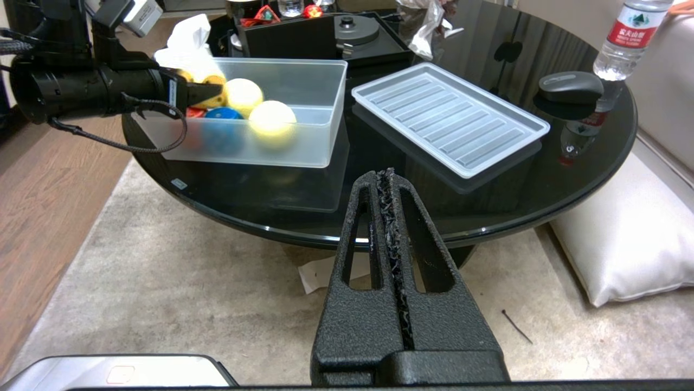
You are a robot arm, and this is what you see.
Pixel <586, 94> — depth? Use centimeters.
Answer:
54 centimeters.
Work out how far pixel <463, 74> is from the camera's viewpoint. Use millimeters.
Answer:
639 millimeters.
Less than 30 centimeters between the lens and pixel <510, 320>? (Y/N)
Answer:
N.
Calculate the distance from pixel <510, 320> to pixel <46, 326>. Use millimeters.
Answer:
991 millimeters.
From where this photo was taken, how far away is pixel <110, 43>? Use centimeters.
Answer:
35 centimeters.
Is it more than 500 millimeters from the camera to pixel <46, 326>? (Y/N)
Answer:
Y.
